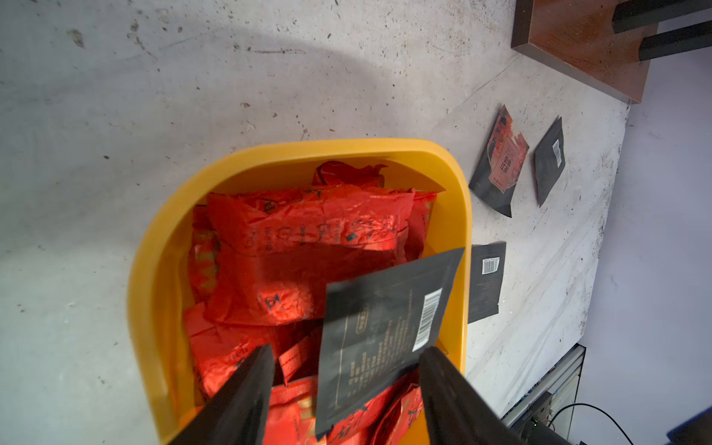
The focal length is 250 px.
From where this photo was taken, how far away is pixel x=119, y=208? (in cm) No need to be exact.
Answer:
Close to 12cm.
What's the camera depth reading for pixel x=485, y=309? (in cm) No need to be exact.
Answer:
Close to 31cm.
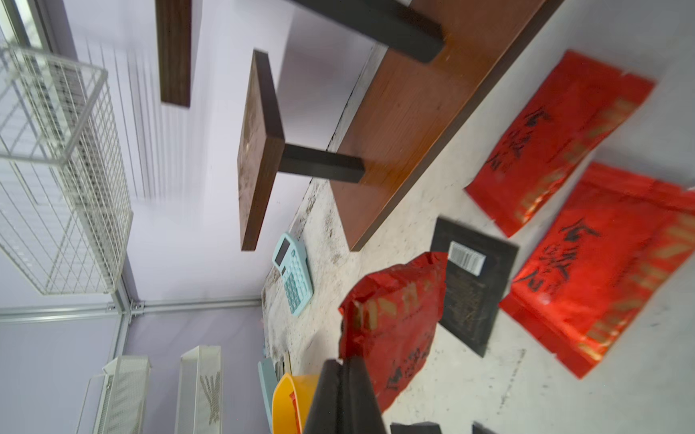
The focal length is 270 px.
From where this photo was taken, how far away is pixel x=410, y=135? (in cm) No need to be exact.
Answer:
Close to 29cm.
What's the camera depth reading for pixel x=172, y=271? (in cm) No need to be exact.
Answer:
Close to 72cm.
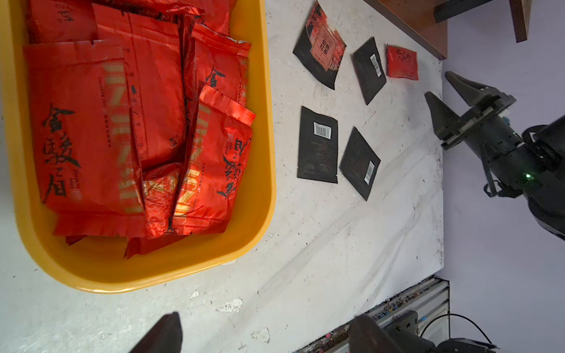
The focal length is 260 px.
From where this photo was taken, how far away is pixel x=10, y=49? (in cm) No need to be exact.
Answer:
Close to 12cm.
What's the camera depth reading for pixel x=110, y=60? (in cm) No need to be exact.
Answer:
Close to 14cm.
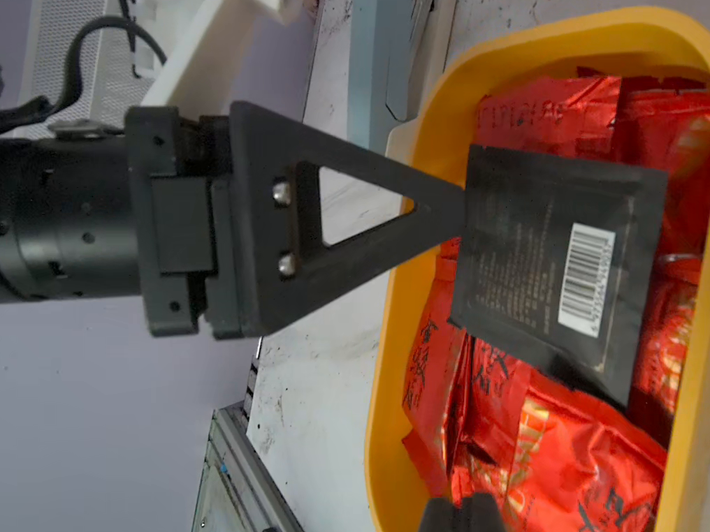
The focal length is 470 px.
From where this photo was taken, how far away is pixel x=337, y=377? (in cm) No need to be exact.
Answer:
Close to 44cm.
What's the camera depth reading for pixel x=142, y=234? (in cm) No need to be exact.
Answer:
Close to 15cm.
